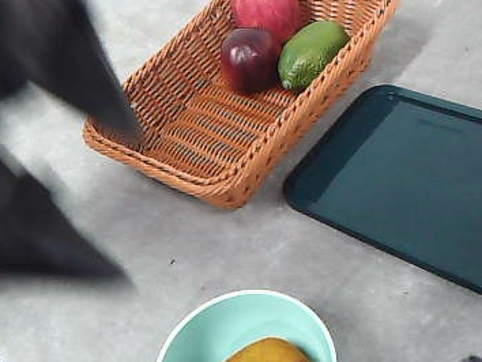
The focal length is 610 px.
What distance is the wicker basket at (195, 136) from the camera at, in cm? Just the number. 60.8
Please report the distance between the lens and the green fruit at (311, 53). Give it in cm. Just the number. 55.9
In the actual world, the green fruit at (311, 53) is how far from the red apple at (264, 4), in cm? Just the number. 8.5
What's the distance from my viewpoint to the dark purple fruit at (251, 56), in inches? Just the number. 22.8
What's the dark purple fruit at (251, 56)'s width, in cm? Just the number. 5.4
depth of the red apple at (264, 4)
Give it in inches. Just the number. 23.8
